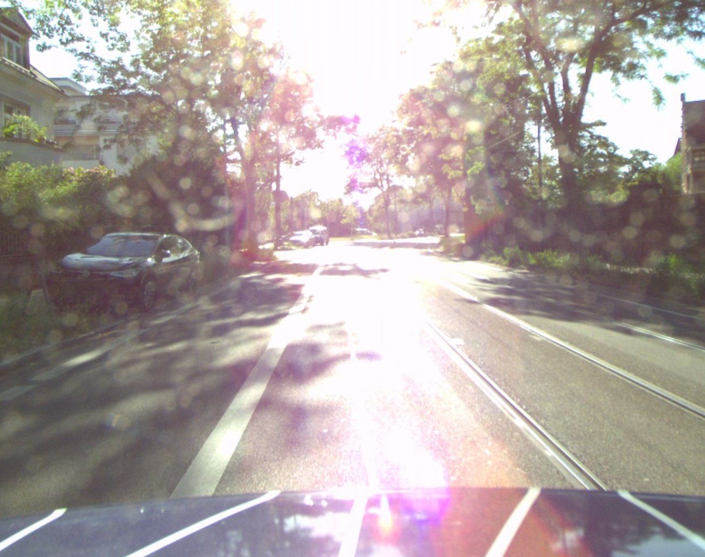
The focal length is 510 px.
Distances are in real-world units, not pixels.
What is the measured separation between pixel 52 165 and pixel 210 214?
34.7 ft

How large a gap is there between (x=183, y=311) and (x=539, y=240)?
20389mm

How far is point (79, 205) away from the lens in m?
21.9

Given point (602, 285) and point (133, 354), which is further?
point (602, 285)

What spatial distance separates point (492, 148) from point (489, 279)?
2755cm

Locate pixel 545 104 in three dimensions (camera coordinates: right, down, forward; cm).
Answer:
(592, -536, 1499)

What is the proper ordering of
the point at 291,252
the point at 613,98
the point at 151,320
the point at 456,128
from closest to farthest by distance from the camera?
1. the point at 151,320
2. the point at 613,98
3. the point at 456,128
4. the point at 291,252

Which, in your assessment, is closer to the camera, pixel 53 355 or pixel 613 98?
pixel 53 355

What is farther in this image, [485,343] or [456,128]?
[456,128]

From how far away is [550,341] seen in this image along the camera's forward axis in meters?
7.48

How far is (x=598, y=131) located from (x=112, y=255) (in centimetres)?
4331

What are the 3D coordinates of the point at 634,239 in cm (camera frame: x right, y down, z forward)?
(993, -142, 1754)

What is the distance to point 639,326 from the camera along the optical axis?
27.9 ft

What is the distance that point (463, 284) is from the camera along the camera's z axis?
48.7ft

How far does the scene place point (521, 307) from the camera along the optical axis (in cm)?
1067

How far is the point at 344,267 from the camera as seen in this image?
2122 cm

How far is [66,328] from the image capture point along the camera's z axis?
7920mm

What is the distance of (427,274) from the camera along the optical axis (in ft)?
58.5

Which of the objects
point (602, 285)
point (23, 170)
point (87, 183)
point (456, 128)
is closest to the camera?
point (602, 285)

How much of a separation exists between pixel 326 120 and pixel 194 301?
2761cm

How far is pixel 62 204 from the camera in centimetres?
1851

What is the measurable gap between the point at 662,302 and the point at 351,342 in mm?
7105

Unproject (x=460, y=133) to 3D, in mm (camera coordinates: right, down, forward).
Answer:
(5852, -7876, 26612)
